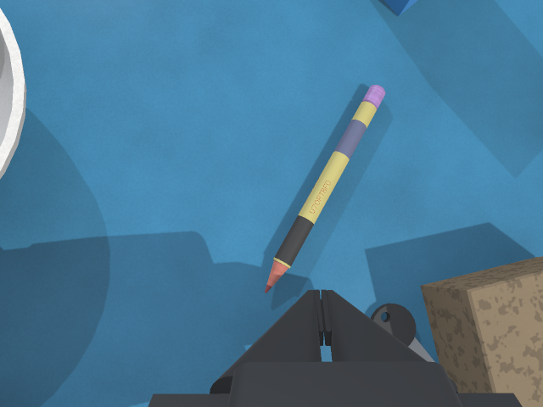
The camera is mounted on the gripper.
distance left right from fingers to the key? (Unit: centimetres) right 3 centimeters
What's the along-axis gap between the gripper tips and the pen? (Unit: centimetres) 2 centimeters
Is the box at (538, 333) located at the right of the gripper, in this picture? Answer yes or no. yes
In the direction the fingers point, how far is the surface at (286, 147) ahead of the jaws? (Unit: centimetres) 3 centimeters
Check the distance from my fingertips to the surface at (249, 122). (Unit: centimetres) 8 centimeters
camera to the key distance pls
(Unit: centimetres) 16 centimeters
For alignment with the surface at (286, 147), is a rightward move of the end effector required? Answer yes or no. no
